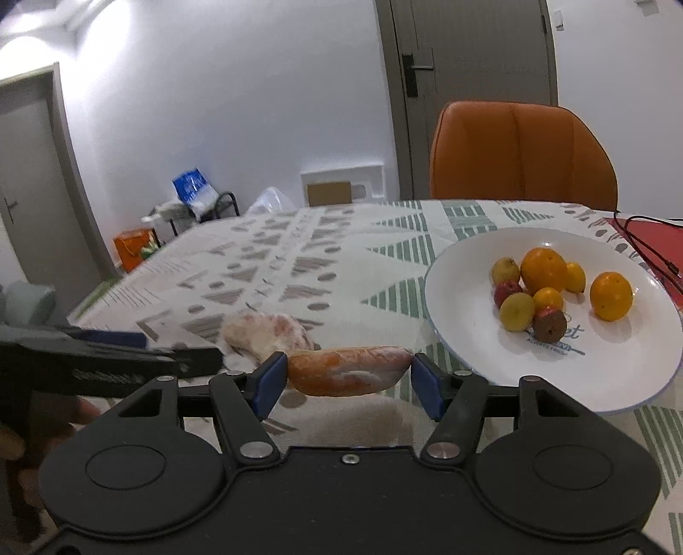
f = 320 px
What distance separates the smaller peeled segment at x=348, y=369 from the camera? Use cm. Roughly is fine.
13 cm, roughly.
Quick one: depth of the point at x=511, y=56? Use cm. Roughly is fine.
I'd estimate 112 cm.
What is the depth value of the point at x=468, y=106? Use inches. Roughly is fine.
The point at x=468, y=106 sits about 24 in away.
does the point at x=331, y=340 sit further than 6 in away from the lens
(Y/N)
Y.
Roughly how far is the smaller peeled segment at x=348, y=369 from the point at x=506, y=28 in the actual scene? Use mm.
Approximately 1744 mm.
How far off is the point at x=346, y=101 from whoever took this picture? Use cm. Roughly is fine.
I'd say 144 cm.
